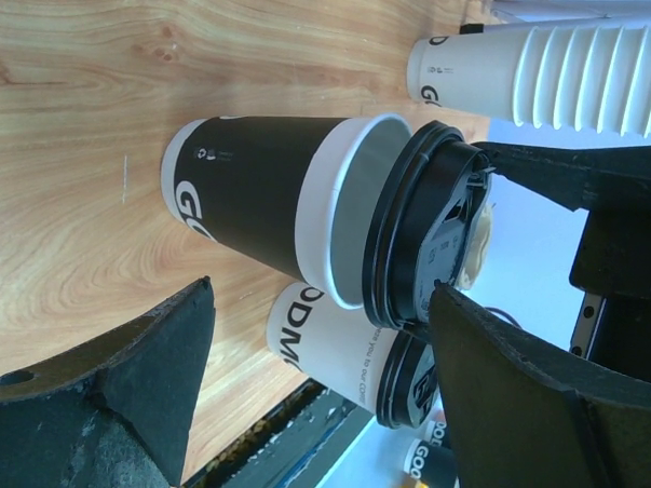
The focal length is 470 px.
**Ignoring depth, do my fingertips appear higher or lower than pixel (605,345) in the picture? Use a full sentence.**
In the picture, the fingertips appear higher than pixel (605,345).

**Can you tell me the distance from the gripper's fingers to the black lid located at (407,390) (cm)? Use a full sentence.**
The straight-line distance between the gripper tips and the black lid located at (407,390) is 16.9 cm.

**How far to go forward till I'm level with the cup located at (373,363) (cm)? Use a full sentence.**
The forward offset of the cup located at (373,363) from the gripper's fingertips along the gripper's pointing direction is 4.2 cm.

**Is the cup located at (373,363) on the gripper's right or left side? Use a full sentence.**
The cup located at (373,363) is positioned to the gripper's right.

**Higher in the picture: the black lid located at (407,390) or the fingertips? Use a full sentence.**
In the picture, the fingertips appear higher than the black lid located at (407,390).

